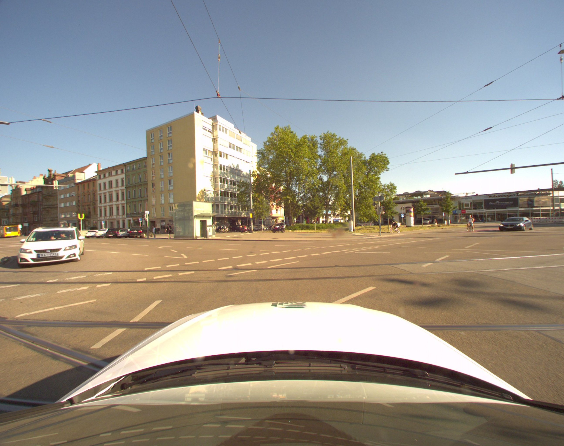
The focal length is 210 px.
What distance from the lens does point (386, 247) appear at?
36.4ft

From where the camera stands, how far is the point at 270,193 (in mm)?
49956

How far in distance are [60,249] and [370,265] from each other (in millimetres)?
13271

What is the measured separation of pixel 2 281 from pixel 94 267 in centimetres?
224

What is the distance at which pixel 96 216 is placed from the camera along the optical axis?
57.3 m

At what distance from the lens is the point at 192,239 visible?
75.6 feet

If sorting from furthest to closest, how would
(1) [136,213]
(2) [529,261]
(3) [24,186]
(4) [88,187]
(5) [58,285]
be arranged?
(4) [88,187] → (1) [136,213] → (3) [24,186] → (2) [529,261] → (5) [58,285]

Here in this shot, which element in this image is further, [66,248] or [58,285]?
[66,248]

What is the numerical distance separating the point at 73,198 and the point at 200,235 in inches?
2667

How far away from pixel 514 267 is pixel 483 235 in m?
14.2

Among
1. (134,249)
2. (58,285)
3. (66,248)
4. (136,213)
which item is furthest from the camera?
(136,213)

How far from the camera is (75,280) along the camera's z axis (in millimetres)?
6450

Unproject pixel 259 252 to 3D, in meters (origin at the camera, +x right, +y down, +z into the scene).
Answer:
(-1.36, 1.56, 10.77)

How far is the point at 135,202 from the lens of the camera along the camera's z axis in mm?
48777

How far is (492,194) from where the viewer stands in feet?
178

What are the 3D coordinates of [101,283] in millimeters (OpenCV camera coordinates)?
(-5256, 1723, 6003)

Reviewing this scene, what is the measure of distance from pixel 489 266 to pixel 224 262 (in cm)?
881

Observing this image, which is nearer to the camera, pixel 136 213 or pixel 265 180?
pixel 265 180

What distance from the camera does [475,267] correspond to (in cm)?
626

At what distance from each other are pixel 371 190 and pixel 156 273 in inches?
1880

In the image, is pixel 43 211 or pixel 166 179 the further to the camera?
pixel 43 211

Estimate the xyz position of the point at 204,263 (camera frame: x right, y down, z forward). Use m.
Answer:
(-3.28, 1.66, 8.51)

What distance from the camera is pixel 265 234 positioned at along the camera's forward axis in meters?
27.2
